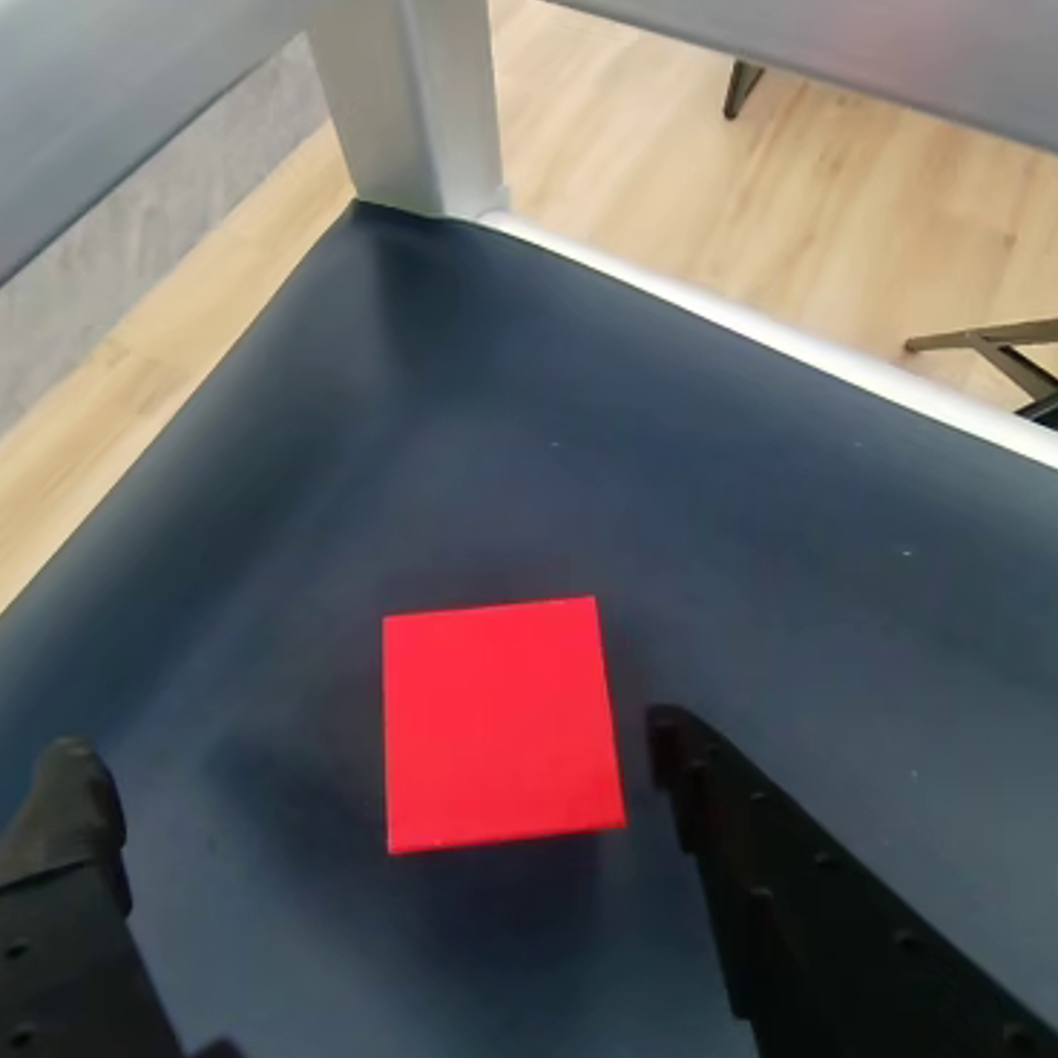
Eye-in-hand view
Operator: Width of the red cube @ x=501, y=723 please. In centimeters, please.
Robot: 3.0 cm
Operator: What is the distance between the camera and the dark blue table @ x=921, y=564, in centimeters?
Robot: 12.7 cm
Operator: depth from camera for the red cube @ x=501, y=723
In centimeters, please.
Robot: 9.2 cm
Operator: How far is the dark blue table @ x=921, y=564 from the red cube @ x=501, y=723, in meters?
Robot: 0.084 m
